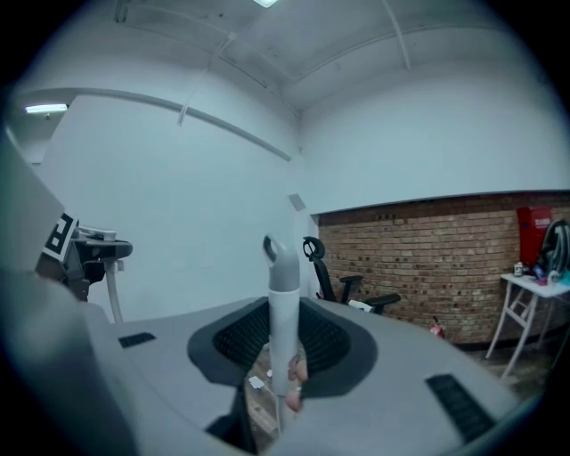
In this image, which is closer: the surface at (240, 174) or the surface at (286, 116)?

the surface at (240, 174)

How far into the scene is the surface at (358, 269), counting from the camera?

1285 mm

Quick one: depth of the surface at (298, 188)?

1486 mm

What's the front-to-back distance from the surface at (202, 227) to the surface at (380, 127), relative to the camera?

137 mm

